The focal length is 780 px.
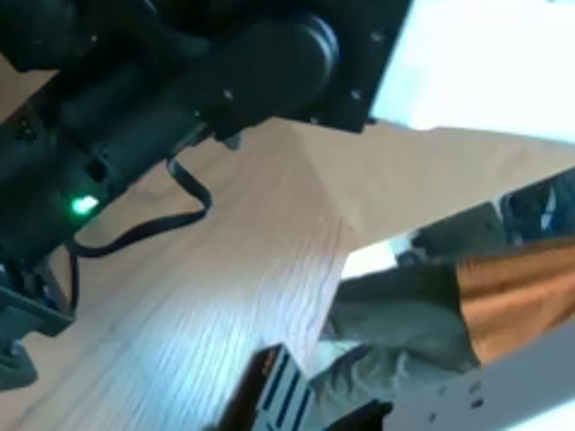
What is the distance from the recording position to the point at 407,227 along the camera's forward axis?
1.055m

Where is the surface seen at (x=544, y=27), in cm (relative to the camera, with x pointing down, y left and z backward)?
(-6.0, -8.0, -28.0)

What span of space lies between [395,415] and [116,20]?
307 mm

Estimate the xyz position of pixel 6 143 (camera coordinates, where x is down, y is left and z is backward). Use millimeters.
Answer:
(-30, 114, -307)

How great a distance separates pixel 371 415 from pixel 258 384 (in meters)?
0.191

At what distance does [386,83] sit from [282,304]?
0.534 meters

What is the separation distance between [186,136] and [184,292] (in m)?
0.351

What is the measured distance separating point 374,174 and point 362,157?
2.7cm

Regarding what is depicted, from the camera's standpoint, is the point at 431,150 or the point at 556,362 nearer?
the point at 556,362

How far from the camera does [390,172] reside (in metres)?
1.022

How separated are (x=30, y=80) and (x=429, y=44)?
1.242ft

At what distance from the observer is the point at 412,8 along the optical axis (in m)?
0.270

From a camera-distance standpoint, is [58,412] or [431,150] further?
[431,150]

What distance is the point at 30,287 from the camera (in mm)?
317

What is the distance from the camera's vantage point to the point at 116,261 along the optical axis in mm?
580

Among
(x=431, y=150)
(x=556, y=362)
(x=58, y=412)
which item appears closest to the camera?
(x=556, y=362)

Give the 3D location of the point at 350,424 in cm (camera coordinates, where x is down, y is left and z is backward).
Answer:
(13.2, -3.8, -50.6)

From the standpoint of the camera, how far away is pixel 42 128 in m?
0.305

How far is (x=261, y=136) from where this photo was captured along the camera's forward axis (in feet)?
3.031

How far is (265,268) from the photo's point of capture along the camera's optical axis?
799 millimetres

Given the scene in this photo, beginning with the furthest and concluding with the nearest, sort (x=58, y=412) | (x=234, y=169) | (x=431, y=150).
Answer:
(x=431, y=150) → (x=234, y=169) → (x=58, y=412)

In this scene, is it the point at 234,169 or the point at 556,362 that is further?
the point at 234,169

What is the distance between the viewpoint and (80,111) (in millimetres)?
301
